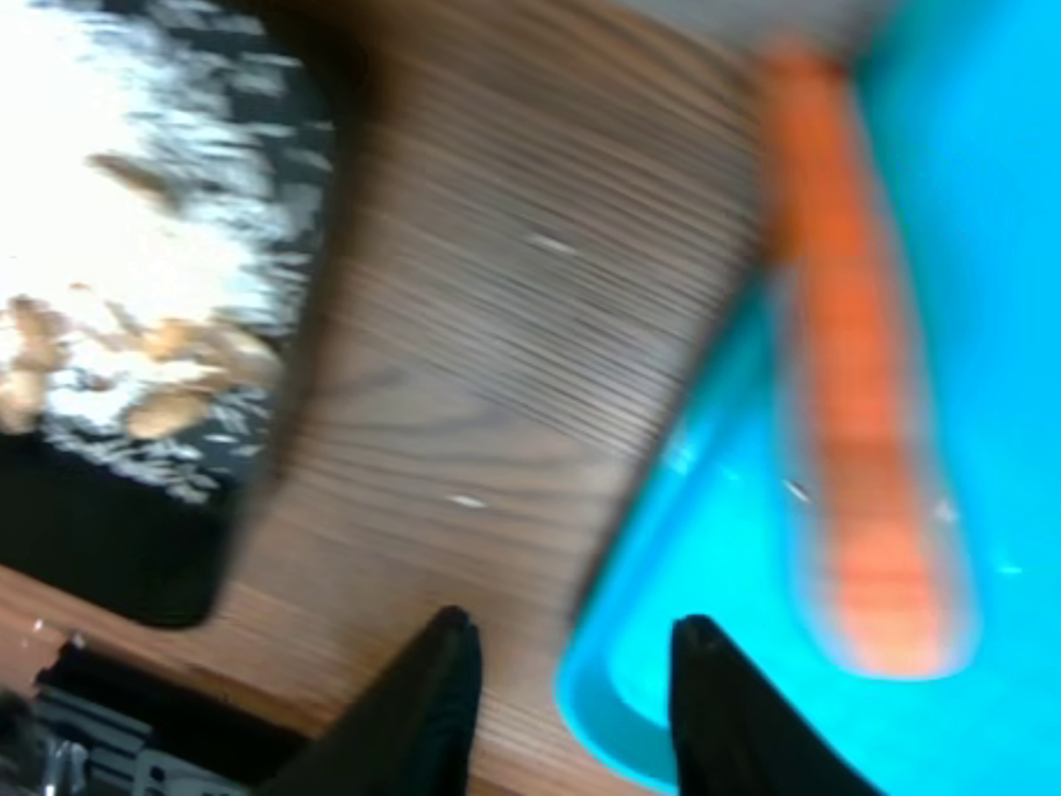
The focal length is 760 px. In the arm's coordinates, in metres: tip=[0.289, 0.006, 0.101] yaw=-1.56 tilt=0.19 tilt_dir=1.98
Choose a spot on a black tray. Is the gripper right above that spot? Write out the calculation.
Black tray: pixel (3, 494)
Going straight down, the gripper lands at: (649, 298)
Error right in the image ≈ -0.201 m
Error up in the image ≈ -0.079 m
Image right, in the arm's axes = (cos(yaw), sin(yaw)) = (cos(-1.56), sin(-1.56)) = (0.011, -1.000)
Image up, in the arm's axes = (-sin(yaw), cos(yaw)) = (1.000, 0.011)
Move = error right × image right + error up × image up = -0.201 × (0.011, -1.000) + (-0.079) × (1.000, 0.011) = (-0.081, 0.200) m
Target = tip + move = (0.289, 0.006) + (-0.081, 0.200) = (0.208, 0.206) m
Distance to move = √((-0.081)² + 0.200²) = 0.216 m
Lined up (within 0.02 m)? 0.216 ≥ 0.02, so no
